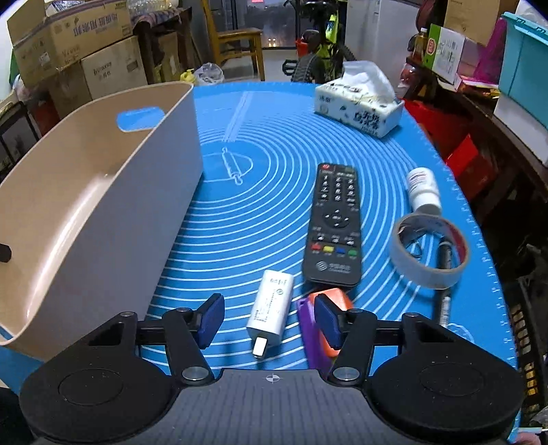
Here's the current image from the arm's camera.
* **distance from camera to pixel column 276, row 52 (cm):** 239
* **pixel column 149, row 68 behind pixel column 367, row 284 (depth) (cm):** 73
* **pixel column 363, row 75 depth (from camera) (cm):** 36
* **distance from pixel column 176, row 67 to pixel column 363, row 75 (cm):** 147
